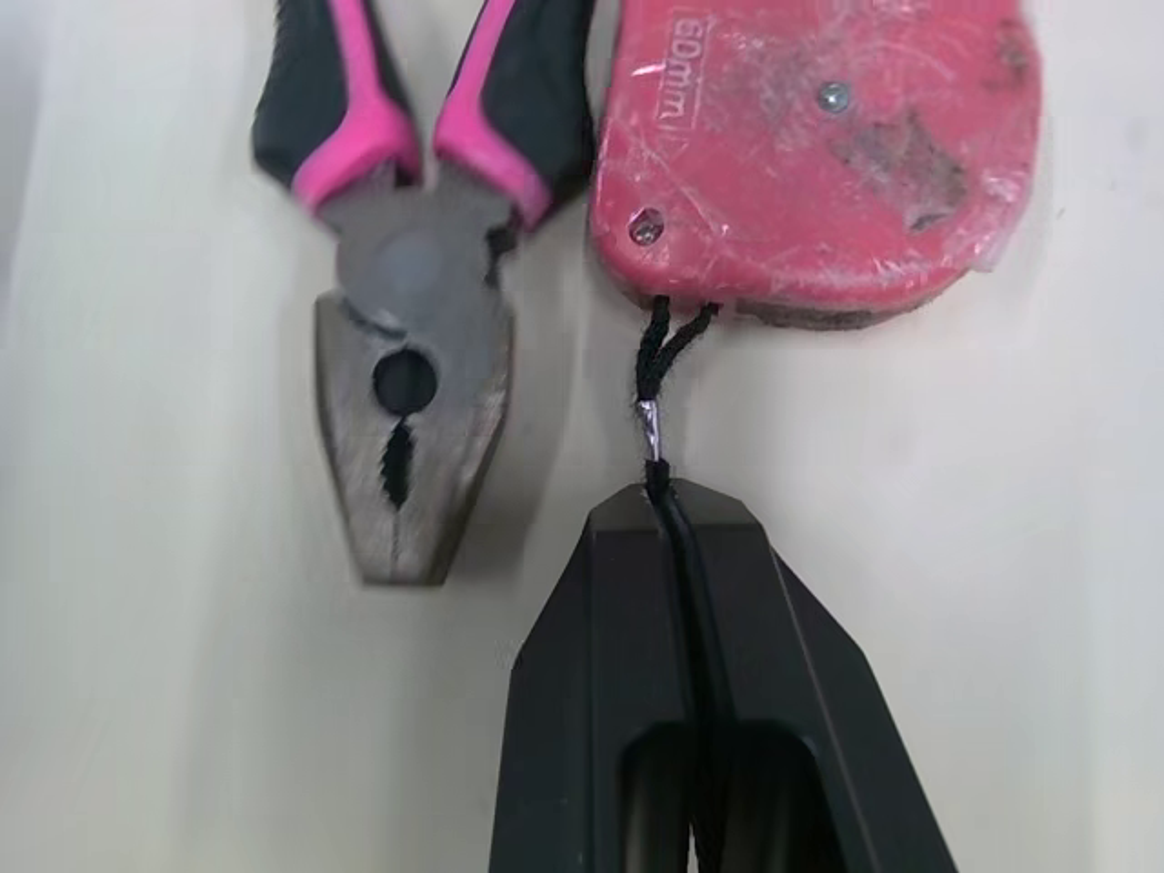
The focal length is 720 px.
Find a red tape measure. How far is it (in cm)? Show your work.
Location: (817, 148)
Edges: (597, 164), (1035, 164)
Size in pixels = 1035 - 597 = 438 px
Physical size ≈ 5.7 cm
Depth = focal length × physical size / size in pixels = 720 × 5.7 / 438 = 9.4 cm
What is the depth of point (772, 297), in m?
0.093
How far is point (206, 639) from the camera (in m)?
0.103
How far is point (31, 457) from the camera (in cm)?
10.8
